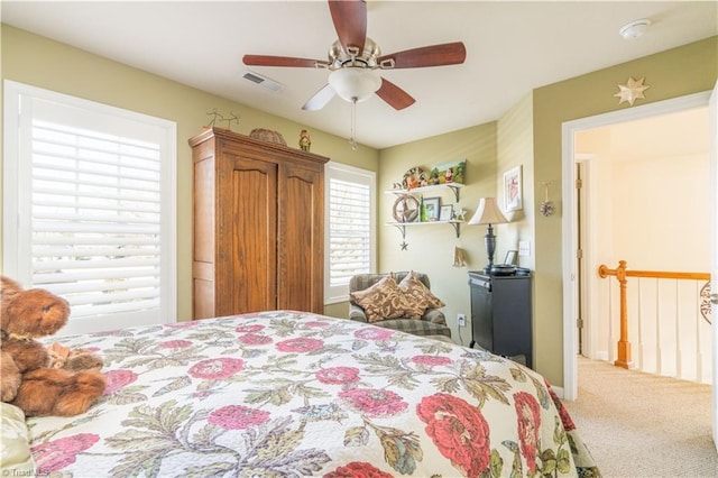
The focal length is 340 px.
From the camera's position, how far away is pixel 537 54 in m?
2.29

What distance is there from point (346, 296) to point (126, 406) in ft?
10.7

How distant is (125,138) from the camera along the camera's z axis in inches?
96.8

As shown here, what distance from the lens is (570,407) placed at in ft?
8.44

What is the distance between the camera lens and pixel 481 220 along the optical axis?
3033mm

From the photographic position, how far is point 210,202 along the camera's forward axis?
104 inches

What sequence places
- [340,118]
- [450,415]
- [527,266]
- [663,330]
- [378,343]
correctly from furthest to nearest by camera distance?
[663,330], [340,118], [527,266], [378,343], [450,415]

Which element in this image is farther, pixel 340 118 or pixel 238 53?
pixel 340 118

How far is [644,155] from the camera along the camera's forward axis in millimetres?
4422

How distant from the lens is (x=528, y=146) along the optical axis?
2.90 meters

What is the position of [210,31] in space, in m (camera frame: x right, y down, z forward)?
(-0.90, -1.25, 2.06)

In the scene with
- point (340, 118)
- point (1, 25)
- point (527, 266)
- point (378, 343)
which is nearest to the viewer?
point (378, 343)

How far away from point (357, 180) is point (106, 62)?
2.65 m

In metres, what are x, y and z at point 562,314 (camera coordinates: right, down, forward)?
(1.62, 0.60, 2.71)

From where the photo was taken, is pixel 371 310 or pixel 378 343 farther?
pixel 371 310

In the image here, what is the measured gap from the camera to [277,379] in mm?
1004

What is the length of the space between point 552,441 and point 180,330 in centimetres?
156

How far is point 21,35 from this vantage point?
2049 millimetres

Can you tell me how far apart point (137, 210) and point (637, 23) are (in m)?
3.40

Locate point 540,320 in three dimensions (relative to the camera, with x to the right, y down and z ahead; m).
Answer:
(1.49, 0.67, 2.81)

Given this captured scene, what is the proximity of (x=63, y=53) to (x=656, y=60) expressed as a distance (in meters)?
3.91

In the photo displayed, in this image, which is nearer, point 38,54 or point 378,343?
point 378,343

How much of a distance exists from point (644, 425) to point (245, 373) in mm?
2702
